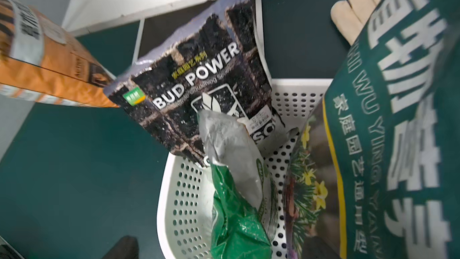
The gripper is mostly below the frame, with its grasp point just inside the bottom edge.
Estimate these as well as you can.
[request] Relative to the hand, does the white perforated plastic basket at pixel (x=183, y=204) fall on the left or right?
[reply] left
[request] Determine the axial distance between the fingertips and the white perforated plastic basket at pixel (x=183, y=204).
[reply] approx. 17.8 centimetres
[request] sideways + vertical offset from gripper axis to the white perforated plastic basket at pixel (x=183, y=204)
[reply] left: 4.7 centimetres, down: 15.5 centimetres
